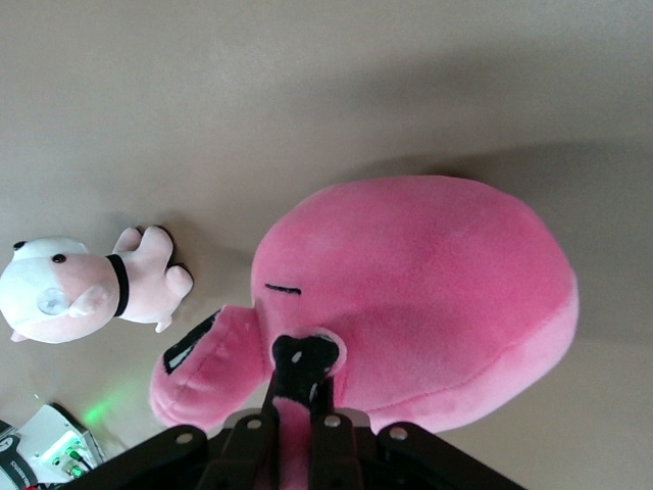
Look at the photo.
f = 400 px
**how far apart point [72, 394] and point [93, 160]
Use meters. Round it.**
0.71 meters

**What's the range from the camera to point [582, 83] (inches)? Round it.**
9 inches

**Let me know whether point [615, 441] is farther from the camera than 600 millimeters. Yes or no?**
no

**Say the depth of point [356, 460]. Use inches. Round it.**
4 inches

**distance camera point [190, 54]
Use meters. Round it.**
0.36 meters

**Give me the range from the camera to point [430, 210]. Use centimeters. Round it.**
21 centimeters

